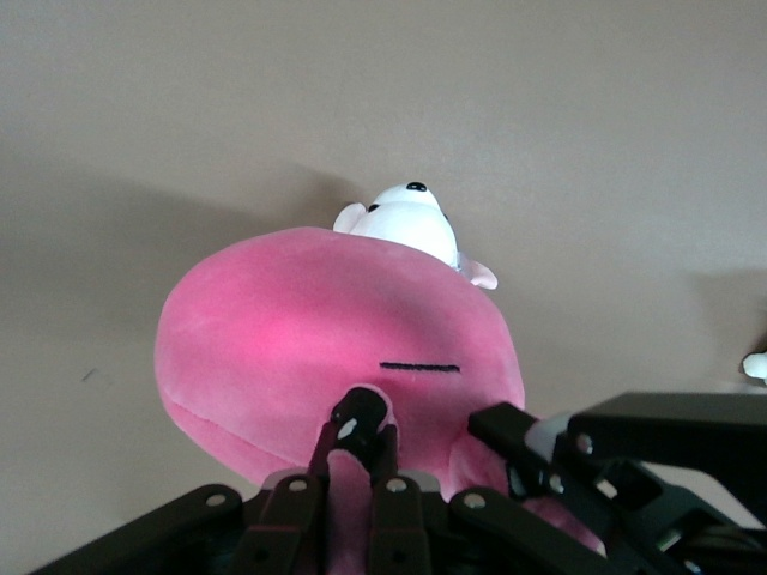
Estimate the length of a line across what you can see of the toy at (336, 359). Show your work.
Physical size ≈ 16.0 cm
Edges: (155, 347), (519, 372)
Size in pixels = √((519 − 155)² + (372 − 347)²) = 365 px
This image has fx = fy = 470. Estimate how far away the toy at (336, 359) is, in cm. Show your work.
Distance = focal length × physical size ÷ size in pixels = 470 × 16.0 ÷ 365 = 20.6 cm
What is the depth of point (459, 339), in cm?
19.6
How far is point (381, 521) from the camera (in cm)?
9.9
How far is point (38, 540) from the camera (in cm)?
50.2
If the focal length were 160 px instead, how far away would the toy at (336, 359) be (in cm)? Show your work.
Distance = focal length × physical size ÷ size in pixels = 160 × 16.0 ÷ 365 = 7.0 cm
